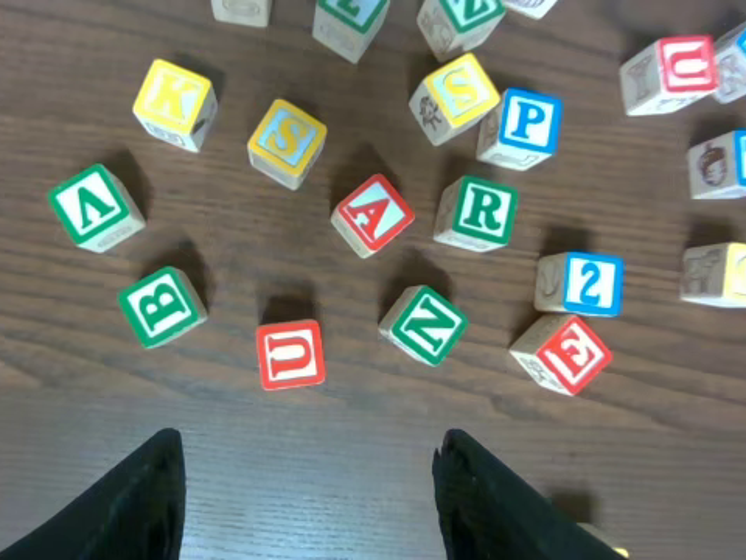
Could you estimate how far the yellow block at (460, 86) is from the fingertips of the gripper? 221 mm
Could you estimate how far the cube at (90, 201) is from the fingertips of the gripper? 191 mm
